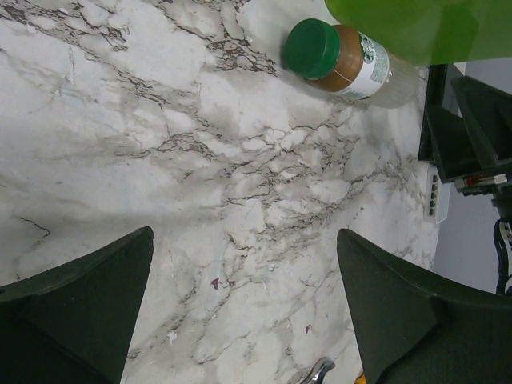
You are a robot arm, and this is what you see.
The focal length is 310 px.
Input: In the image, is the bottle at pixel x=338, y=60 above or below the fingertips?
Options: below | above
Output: above
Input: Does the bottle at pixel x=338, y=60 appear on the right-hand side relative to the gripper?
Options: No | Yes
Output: Yes
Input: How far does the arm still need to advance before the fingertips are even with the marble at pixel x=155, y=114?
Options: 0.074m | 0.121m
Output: 0.074m
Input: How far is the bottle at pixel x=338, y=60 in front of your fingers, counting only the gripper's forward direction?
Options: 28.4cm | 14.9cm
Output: 14.9cm
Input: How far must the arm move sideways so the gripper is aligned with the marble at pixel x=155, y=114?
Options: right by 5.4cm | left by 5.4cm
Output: left by 5.4cm
